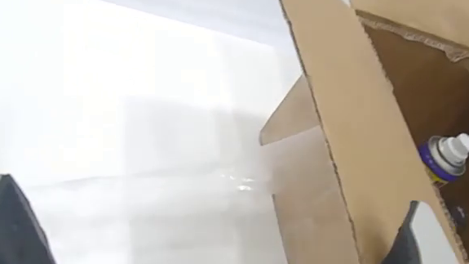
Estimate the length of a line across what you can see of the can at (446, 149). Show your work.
Real size ≈ 3.9 cm
Edges: (437, 136), (464, 172)
Size in the image = sqrt((464 - 437)^2 + (172 - 136)^2) = 45 px
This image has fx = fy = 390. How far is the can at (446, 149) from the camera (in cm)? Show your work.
Depth = focal length * real size / size in the image = 390 * 3.9 / 45 = 33.8 cm
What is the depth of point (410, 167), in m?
0.197
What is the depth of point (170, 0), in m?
1.536
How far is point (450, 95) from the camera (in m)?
0.383
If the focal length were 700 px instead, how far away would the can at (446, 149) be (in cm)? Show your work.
Depth = focal length * real size / size in the image = 700 * 3.9 / 45 = 60.7 cm
